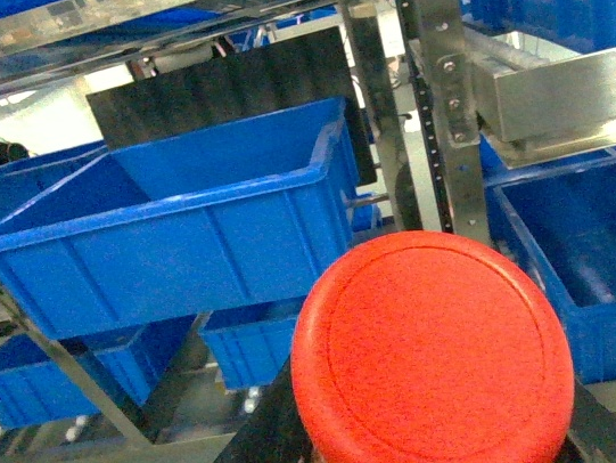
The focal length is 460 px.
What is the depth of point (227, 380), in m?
0.981
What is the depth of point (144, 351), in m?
0.938
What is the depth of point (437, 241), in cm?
7.2
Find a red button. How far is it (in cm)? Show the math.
Position in the image: (433, 349)
Opposite edges: (292, 346), (568, 346)
Apparent span = 568 - 292 = 276 px
Actual span ≈ 3.9 cm
Distance = focal length * actual span / apparent span = 460 * 3.9 / 276 = 6.5 cm
